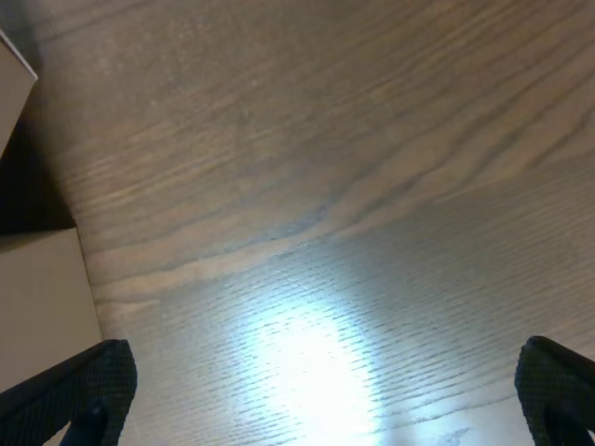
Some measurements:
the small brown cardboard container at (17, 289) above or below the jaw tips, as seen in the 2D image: above
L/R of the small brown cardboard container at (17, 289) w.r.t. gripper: left
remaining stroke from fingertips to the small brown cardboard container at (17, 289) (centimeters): 12.6
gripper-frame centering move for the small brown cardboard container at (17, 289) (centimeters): left: 18.3; down: 6.5
